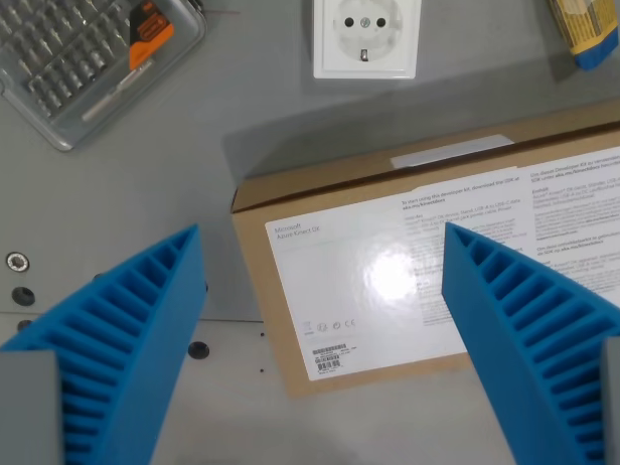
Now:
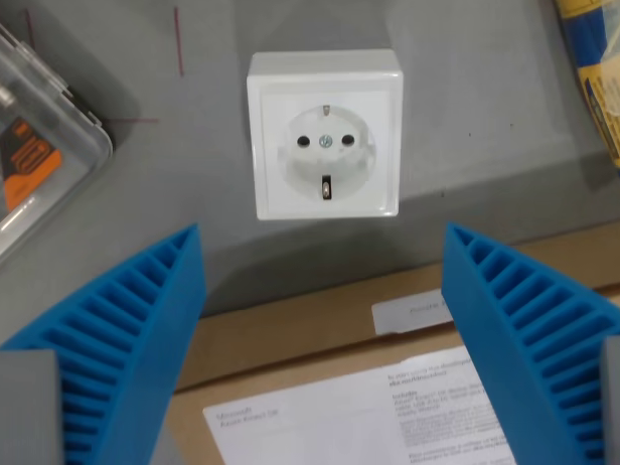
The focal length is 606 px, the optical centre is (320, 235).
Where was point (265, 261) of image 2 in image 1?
[309, 131]
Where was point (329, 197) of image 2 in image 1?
[366, 60]
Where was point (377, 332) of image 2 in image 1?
[395, 167]
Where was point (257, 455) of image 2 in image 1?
[301, 265]
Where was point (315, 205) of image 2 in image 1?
[356, 65]
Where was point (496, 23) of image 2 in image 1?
out of view
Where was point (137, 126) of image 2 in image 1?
[223, 16]
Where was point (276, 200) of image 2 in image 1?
[329, 61]
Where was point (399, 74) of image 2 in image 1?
out of view
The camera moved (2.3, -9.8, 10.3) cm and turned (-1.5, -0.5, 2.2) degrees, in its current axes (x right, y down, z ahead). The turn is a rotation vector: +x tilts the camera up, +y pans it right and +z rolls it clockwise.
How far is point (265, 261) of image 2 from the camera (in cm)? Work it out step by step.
Same point in image 1: (309, 131)
Lens distortion: small
With the camera's turn undone = (309, 131) rotated by (1.5, 0.5, -2.2) degrees = (310, 115)
Disparity in y = 115 − 261 = -146 px
Pixels from centre = 115 − 235 = -120 px
Depth = (focal length × move down − pixels from centre × move ahead) / disparity = (606 × (-9.8) − (-120) × 10.3) / (-146) = (-5938.8 − (-1236)) / (-146) = -4702.8 / (-146) = 32.2 cm
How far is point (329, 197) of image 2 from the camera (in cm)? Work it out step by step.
Same point in image 1: (366, 60)
Lens distortion: small
With the camera's turn undone = (366, 60) rotated by (1.5, 0.5, -2.2) degrees = (365, 41)
Disparity in y = 41 − 197 = -156 px
Pixels from centre = 41 − 235 = -194 px
Depth = (focal length × move down − pixels from centre × move ahead) / disparity = (606 × (-9.8) − (-194) × 10.3) / (-156) = (-5938.8 − (-1998.2)) / (-156) = -3940.6 / (-156) = 25.3 cm
